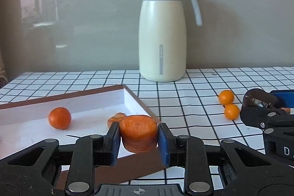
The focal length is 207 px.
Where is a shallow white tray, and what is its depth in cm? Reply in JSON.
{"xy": [35, 105], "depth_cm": 37.6}
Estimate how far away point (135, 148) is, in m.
0.137
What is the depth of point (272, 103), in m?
0.162
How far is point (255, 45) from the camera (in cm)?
63.8
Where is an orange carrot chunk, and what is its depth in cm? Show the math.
Position in the image: (139, 131)
Edge pixels: (138, 114), (138, 153)
Span in the image = 153 - 114 = 39 px
Real span ≈ 2.8 cm
Depth = focal length * real span / span in the image = 207 * 2.8 / 39 = 14.9 cm
